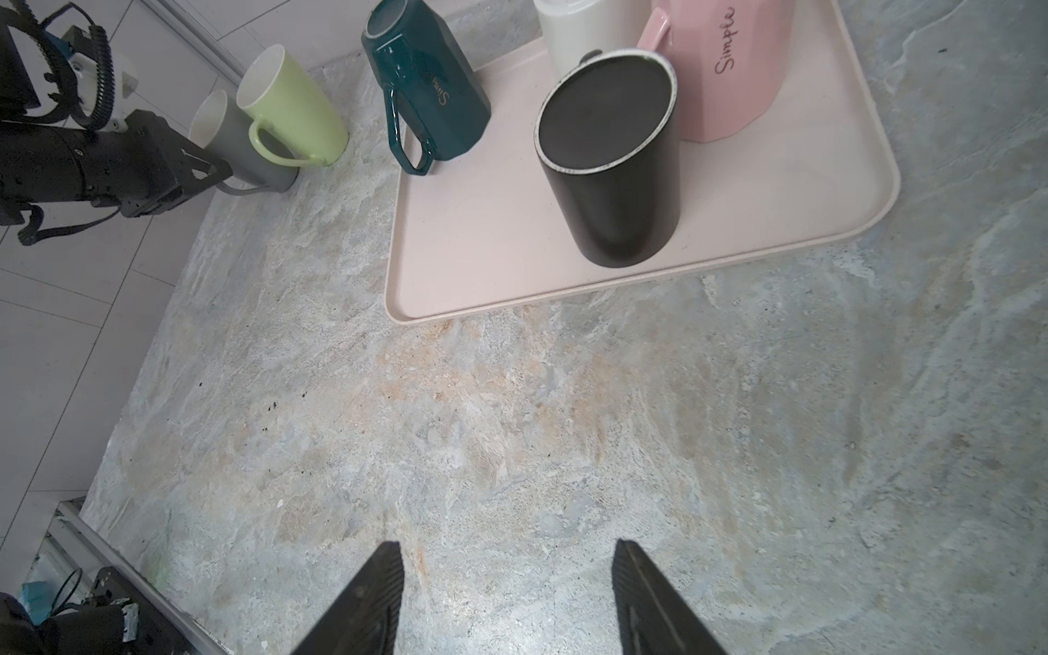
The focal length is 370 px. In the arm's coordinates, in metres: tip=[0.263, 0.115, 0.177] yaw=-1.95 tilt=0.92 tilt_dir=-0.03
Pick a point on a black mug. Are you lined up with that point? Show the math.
Black mug: at (606, 126)
Spot straight below the gripper: (618, 525)
Offset right in the image ≈ 0.031 m (measured in the arm's xy plane; from this camera angle, the point appears left of the landing spot)
Offset up in the image ≈ 0.200 m
Image right, in the arm's axes = (cos(yaw), sin(yaw)) = (cos(-1.95), sin(-1.95)) = (-0.370, -0.929)
Image up, in the arm's axes = (-sin(yaw), cos(yaw)) = (0.929, -0.370)
Move = offset right · image right + offset up · image up = 0.031 · (-0.370, -0.929) + 0.200 · (0.929, -0.370) = (0.174, -0.103) m
Goal = tip + move = (0.263, 0.115) + (0.174, -0.103) = (0.437, 0.012) m
Distance to move = √(0.174² + (-0.103)²) = 0.202 m
Lined up (within 0.02 m)? 0.202 ≥ 0.02, so no
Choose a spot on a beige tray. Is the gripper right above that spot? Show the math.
Beige tray: at (791, 185)
Spot straight below the gripper: (618, 525)
Offset right in the image ≈ 0.139 m
Offset up in the image ≈ 0.202 m
Image right, in the arm's axes = (cos(yaw), sin(yaw)) = (cos(-1.95), sin(-1.95)) = (-0.370, -0.929)
Image up, in the arm's axes = (-sin(yaw), cos(yaw)) = (0.929, -0.370)
Move = offset right · image right + offset up · image up = 0.139 · (-0.370, -0.929) + 0.202 · (0.929, -0.370) = (0.136, -0.204) m
Goal = tip + move = (0.263, 0.115) + (0.136, -0.204) = (0.399, -0.089) m
Distance to move = √(0.136² + (-0.204)²) = 0.245 m
Lined up (within 0.02 m)? 0.245 ≥ 0.02, so no
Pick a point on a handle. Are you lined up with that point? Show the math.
Handle: at (409, 167)
Spot straight below the gripper: (618, 525)
Offset right in the image ≈ -0.178 m
Offset up in the image ≈ 0.324 m
Image right, in the arm's axes = (cos(yaw), sin(yaw)) = (cos(-1.95), sin(-1.95)) = (-0.370, -0.929)
Image up, in the arm's axes = (-sin(yaw), cos(yaw)) = (0.929, -0.370)
Move = offset right · image right + offset up · image up = -0.178 · (-0.370, -0.929) + 0.324 · (0.929, -0.370) = (0.367, 0.045) m
Goal = tip + move = (0.263, 0.115) + (0.367, 0.045) = (0.630, 0.160) m
Distance to move = √(0.367² + 0.045²) = 0.370 m
Lined up (within 0.02 m)? 0.370 ≥ 0.02, so no
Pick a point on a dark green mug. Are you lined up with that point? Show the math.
Dark green mug: at (423, 73)
Spot straight below the gripper: (618, 525)
Offset right in the image ≈ -0.119 m
Offset up in the image ≈ 0.348 m
Image right, in the arm's axes = (cos(yaw), sin(yaw)) = (cos(-1.95), sin(-1.95)) = (-0.370, -0.929)
Image up, in the arm's axes = (-sin(yaw), cos(yaw)) = (0.929, -0.370)
Move = offset right · image right + offset up · image up = -0.119 · (-0.370, -0.929) + 0.348 · (0.929, -0.370) = (0.367, -0.018) m
Goal = tip + move = (0.263, 0.115) + (0.367, -0.018) = (0.630, 0.097) m
Distance to move = √(0.367² + (-0.018)²) = 0.367 m
Lined up (within 0.02 m)? 0.367 ≥ 0.02, so no
